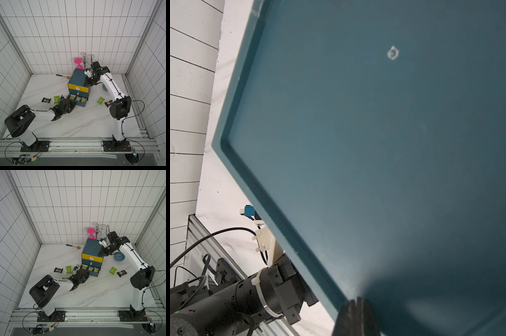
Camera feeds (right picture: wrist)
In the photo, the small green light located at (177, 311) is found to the left of the gripper.
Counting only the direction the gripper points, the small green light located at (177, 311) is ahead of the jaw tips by 5.0cm.
